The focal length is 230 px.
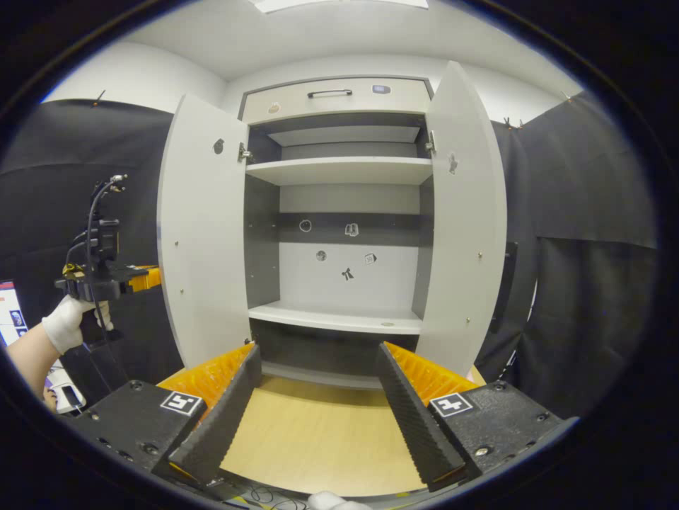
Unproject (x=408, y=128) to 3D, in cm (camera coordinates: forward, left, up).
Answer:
(50.7, -19.5, 38.6)

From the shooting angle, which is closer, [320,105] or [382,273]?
[320,105]

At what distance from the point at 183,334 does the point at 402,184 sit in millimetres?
724

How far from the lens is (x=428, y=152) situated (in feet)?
1.39

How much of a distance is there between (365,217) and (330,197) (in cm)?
13.3

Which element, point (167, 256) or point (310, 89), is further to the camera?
point (310, 89)

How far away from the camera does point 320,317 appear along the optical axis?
589 millimetres

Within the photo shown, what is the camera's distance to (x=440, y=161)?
35.9 cm

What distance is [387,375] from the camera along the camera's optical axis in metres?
0.12

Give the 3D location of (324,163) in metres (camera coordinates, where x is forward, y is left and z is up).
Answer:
(0.447, 0.029, 0.221)

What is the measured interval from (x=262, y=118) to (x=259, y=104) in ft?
0.19

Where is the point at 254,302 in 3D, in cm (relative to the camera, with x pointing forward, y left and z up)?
(58.7, 23.5, -14.9)

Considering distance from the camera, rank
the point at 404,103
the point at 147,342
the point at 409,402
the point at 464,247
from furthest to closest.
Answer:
the point at 147,342, the point at 404,103, the point at 464,247, the point at 409,402

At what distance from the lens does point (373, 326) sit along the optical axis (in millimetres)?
503

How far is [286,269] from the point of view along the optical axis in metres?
0.78

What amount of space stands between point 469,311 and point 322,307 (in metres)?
0.58

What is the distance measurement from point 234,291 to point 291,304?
0.30m

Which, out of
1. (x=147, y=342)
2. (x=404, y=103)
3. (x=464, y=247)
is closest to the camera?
(x=464, y=247)

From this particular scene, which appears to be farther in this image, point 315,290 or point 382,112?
point 315,290

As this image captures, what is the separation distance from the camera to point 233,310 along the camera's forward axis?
47.4 centimetres

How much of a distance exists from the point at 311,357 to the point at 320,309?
0.19 m

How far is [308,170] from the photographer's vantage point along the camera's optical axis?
503mm

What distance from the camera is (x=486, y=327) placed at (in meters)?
0.20
